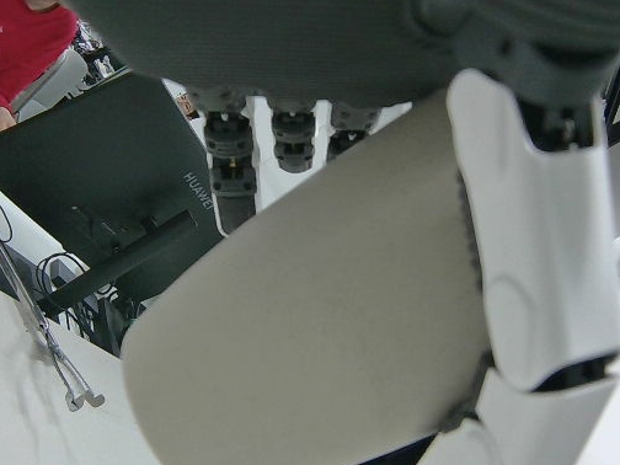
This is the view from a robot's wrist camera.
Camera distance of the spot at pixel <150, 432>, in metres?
0.134 metres.
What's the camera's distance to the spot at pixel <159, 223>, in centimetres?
106.1 centimetres.
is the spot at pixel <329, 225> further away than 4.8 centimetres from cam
Yes.
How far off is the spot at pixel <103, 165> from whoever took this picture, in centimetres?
93.6 centimetres.
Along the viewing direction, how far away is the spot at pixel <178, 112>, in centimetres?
91.4 centimetres.
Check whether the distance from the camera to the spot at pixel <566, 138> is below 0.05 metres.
No.
